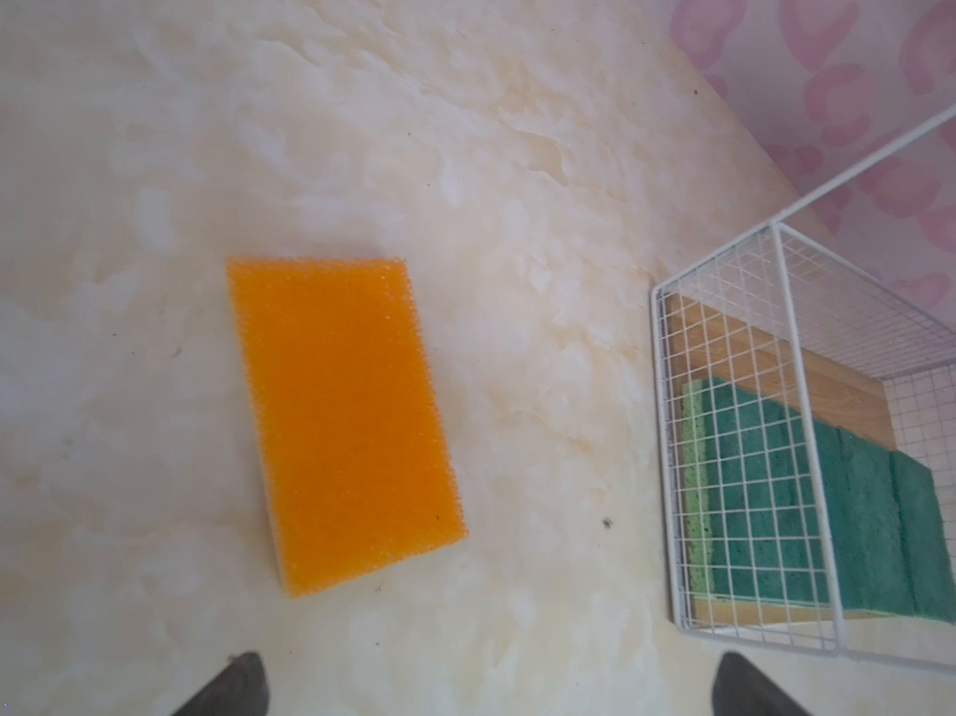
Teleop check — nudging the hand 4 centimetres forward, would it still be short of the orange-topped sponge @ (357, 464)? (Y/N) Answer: Y
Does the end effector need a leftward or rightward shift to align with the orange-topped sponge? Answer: left
